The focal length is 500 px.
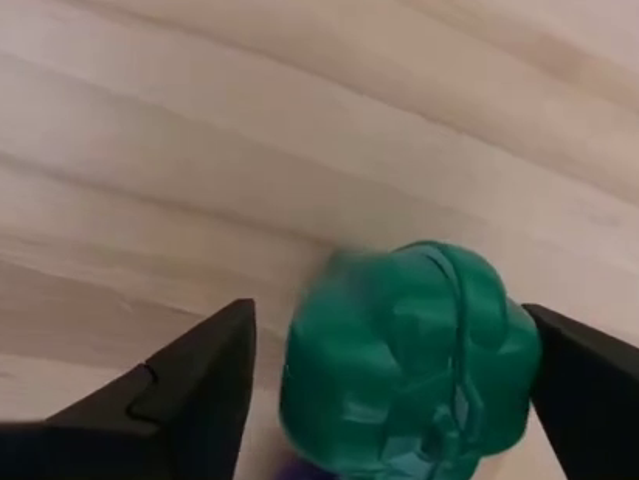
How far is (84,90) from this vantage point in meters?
0.112

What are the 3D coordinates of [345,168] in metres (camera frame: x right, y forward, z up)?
(0.006, 0.121, 0.017)

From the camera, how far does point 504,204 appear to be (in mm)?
127

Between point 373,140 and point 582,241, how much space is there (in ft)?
0.209

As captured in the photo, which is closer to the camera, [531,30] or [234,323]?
[234,323]

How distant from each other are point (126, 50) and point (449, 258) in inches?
3.20

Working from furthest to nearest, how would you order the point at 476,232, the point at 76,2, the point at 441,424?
the point at 476,232, the point at 76,2, the point at 441,424

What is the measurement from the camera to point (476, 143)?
123mm

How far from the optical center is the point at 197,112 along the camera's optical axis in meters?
0.115

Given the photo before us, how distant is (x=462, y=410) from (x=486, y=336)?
0.042ft

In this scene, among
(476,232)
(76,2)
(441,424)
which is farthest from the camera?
(476,232)

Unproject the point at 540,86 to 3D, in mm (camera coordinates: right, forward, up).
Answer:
(54, 120, 37)

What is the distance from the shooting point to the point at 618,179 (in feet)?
0.421

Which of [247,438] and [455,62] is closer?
[455,62]

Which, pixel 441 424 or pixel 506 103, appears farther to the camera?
pixel 506 103

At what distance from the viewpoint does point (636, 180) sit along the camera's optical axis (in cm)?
12.9

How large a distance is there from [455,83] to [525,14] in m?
0.022

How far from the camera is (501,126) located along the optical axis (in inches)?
4.80

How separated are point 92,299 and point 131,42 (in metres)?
0.061

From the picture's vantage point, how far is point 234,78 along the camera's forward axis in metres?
0.114

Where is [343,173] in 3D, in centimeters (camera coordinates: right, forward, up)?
(0.6, 12.2, 1.6)

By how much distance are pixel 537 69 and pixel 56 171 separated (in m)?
0.115

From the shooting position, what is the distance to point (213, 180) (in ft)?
0.392
